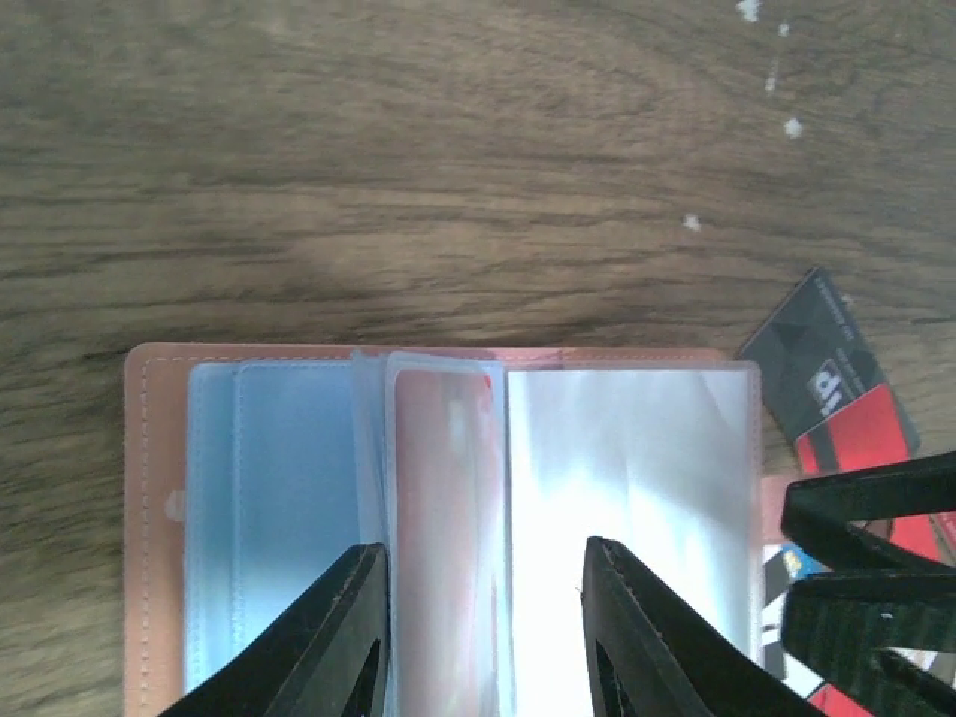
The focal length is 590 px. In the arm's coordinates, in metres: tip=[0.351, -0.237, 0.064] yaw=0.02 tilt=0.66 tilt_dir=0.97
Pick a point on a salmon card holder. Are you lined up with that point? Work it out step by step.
Salmon card holder: pixel (472, 462)
Spot straight below the gripper: (425, 539)
Gap right in the picture ~ 0.015 m
Gap up in the picture ~ 0.015 m
Picture right, in the arm's axes = (cos(yaw), sin(yaw)) = (cos(0.02), sin(0.02)) = (1.000, 0.020)
Picture up, in the arm's axes = (-sin(yaw), cos(yaw)) = (-0.020, 1.000)
Move = gap right * picture right + gap up * picture up = 0.015 * (1.000, 0.020) + 0.015 * (-0.020, 1.000) = (0.015, 0.015) m
Goal = tip + move = (0.351, -0.237) + (0.015, 0.015) = (0.366, -0.222) m
Length of the move = sqrt(0.015**2 + 0.015**2) = 0.021 m
Lined up (within 0.02 m)? 0.021 >= 0.02, so no
